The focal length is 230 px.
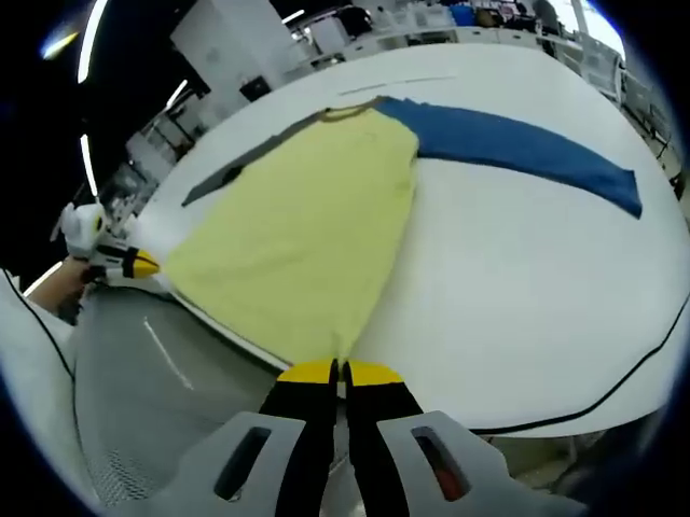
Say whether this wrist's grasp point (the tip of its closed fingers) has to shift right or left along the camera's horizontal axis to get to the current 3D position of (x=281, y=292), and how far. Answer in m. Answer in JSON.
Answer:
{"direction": "left", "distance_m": 0.061}

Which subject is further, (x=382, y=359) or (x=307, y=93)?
(x=307, y=93)

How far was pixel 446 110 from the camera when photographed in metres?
0.256

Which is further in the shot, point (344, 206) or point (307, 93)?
point (307, 93)

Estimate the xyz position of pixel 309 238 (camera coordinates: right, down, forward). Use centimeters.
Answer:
(-2.8, -1.9, 20.4)

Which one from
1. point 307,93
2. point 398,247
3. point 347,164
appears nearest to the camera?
point 398,247

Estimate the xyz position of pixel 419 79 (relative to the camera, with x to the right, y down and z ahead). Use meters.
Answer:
(0.175, -0.399, 0.367)

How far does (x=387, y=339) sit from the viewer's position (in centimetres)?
14.5

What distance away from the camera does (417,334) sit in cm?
13.9

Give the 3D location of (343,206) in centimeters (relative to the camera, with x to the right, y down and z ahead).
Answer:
(0.2, -4.9, 20.9)

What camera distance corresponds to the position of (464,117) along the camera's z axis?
0.764 ft

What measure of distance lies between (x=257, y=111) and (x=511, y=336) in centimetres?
115.6

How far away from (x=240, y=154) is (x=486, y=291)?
0.603m

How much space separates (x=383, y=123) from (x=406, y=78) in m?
0.261

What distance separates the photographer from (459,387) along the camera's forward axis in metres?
0.109

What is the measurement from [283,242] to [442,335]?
0.159 meters

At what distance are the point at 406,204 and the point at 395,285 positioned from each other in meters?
0.072

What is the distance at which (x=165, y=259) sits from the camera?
0.409m

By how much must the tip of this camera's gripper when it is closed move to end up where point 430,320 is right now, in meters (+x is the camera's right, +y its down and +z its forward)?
(0.048, -0.015, 0.012)

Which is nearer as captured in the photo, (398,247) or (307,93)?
(398,247)

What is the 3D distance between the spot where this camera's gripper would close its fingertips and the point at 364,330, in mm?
25

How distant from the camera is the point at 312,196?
0.787 feet

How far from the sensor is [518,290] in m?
0.121

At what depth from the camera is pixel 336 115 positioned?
0.377 m

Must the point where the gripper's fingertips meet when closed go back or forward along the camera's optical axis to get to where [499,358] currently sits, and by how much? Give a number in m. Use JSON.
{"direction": "back", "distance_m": 0.021}

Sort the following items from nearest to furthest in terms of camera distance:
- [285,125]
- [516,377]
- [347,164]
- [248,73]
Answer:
[516,377] → [347,164] → [285,125] → [248,73]

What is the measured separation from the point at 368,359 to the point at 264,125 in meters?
0.703
